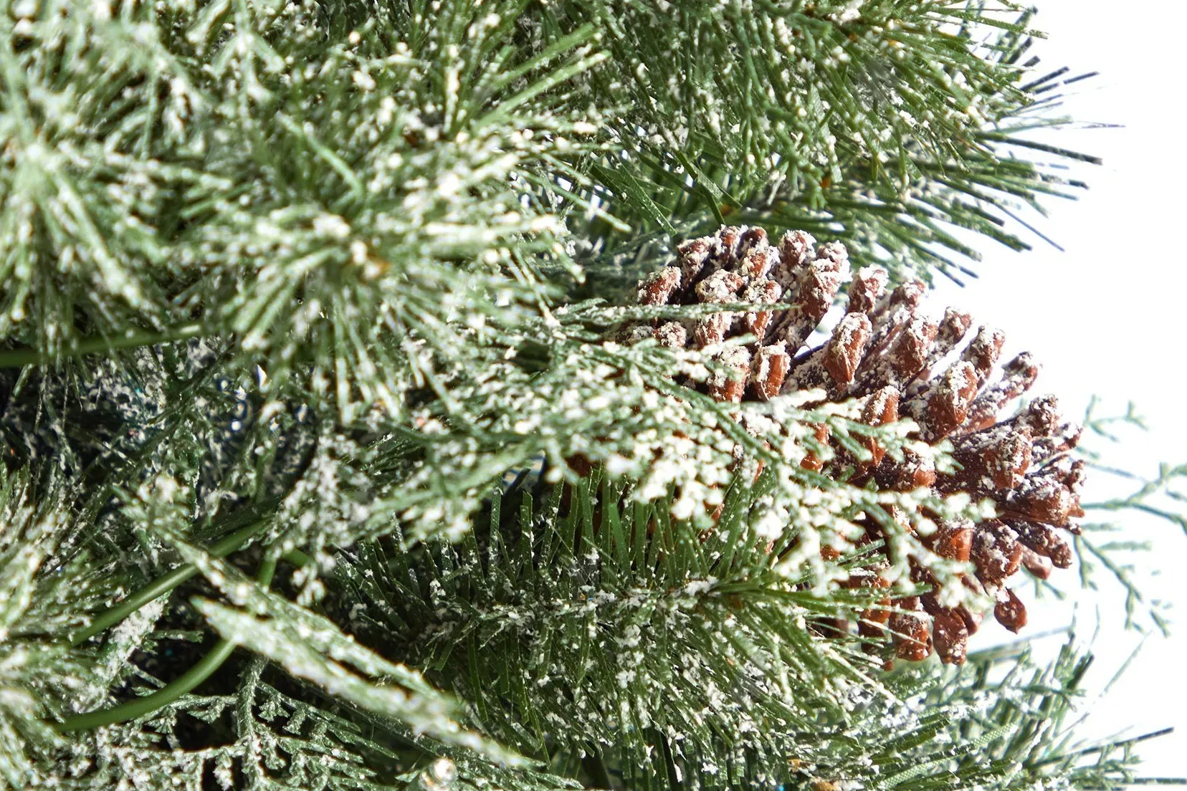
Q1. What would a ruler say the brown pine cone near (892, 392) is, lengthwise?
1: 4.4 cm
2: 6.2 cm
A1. 2

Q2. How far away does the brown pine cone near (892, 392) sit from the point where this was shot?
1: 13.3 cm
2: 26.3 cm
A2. 2

